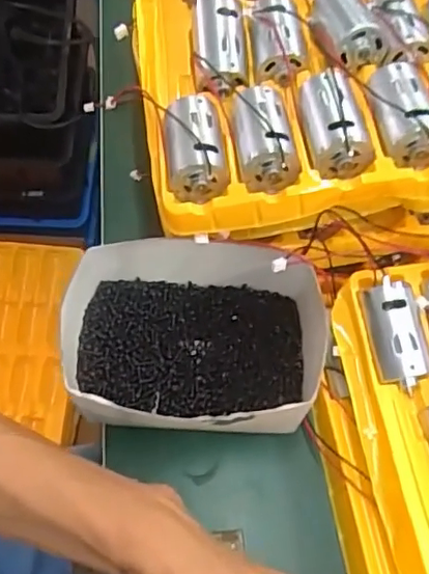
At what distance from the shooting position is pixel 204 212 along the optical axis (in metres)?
0.337

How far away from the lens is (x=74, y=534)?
0.291 metres

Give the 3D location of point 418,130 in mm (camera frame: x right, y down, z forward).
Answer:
(115, -89, 322)

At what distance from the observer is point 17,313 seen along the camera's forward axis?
2.961 feet

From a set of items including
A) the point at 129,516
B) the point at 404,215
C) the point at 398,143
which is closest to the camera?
the point at 129,516

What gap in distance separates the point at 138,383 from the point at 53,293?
580 mm

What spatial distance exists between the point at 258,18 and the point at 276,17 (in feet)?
0.046

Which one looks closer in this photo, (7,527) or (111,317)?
(7,527)

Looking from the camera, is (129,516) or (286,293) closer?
(129,516)

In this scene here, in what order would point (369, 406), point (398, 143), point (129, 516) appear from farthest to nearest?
point (369, 406)
point (398, 143)
point (129, 516)

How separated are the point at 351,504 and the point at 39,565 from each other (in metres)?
0.266

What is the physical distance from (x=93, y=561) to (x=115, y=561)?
0.018 m

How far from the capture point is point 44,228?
95.3cm

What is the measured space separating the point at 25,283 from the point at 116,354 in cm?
58.6

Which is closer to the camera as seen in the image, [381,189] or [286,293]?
[381,189]

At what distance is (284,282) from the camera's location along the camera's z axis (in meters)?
0.404

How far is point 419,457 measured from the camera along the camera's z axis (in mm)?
337

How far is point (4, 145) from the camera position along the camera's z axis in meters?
0.775

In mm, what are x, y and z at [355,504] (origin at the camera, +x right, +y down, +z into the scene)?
(85, 130, 355)

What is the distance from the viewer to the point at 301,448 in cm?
38.7

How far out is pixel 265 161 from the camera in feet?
1.065

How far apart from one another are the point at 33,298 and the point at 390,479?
2.293ft

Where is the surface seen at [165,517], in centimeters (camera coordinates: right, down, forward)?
(-2.5, 11.5, 29.9)
